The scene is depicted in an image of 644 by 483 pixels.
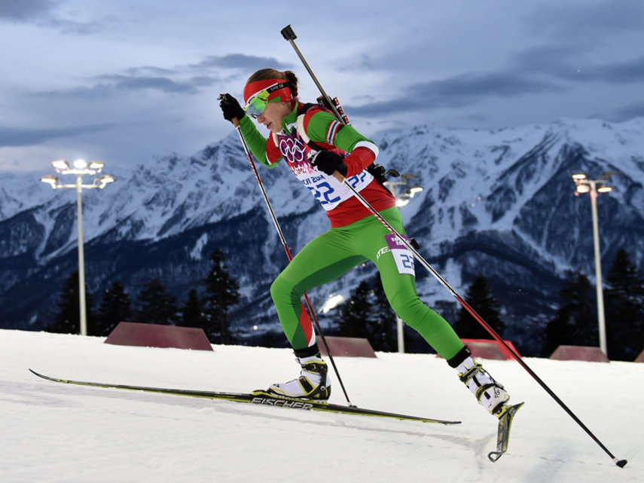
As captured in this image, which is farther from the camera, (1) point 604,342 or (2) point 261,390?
(1) point 604,342

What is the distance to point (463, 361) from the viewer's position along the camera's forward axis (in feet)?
9.81

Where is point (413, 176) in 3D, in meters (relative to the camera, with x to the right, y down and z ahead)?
(2.06, -1.46, 15.18)

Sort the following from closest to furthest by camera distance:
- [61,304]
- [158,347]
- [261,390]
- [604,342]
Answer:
[261,390] < [158,347] < [604,342] < [61,304]

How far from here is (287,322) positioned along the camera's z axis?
367 centimetres

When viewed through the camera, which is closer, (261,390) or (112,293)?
(261,390)

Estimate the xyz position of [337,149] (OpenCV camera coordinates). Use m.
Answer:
(0.08, -0.49, 3.55)

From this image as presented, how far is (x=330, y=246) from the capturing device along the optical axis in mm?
3617

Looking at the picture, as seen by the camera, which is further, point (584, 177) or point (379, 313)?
point (379, 313)

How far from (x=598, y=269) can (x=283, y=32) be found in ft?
60.0

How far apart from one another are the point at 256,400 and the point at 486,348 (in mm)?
7565

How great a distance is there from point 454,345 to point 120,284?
58914mm

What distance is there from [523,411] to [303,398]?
49.4 inches

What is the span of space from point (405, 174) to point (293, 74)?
1067 centimetres

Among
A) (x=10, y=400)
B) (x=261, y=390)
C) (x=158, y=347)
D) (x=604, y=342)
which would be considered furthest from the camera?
(x=604, y=342)

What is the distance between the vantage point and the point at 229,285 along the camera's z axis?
188 feet

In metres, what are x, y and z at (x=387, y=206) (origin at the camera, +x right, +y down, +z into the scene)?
(0.35, -0.19, 3.61)

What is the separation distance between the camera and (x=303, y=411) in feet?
10.8

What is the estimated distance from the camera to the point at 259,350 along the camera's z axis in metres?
9.08

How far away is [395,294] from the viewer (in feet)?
10.4

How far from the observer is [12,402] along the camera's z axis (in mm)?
2742

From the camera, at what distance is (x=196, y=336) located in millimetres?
8221

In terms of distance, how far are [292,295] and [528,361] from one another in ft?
25.2
